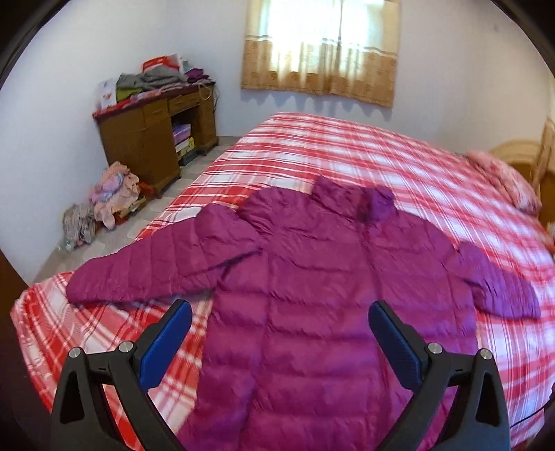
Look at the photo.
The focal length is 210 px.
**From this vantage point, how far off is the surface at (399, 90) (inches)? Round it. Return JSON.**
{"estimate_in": 58}

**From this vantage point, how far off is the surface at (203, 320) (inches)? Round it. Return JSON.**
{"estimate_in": 10}

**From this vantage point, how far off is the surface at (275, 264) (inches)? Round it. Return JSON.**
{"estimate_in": 12}

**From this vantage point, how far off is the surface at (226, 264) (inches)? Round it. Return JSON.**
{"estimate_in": 12}

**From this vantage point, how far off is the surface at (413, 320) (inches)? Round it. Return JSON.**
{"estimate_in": 10}

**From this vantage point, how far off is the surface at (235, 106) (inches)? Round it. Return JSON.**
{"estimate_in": 78}

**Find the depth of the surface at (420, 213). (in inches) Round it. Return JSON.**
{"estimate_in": 19}

